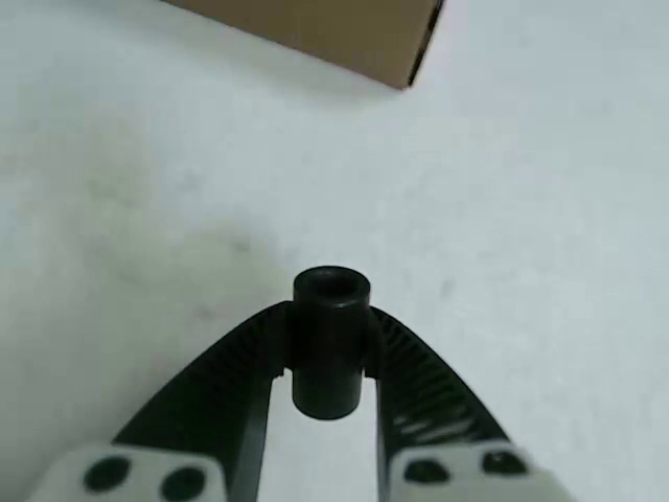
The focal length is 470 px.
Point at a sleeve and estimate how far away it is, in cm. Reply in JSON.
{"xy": [329, 349], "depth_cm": 12.0}
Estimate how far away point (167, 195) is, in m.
0.189
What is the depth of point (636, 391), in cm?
18.3
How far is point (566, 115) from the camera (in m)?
0.222
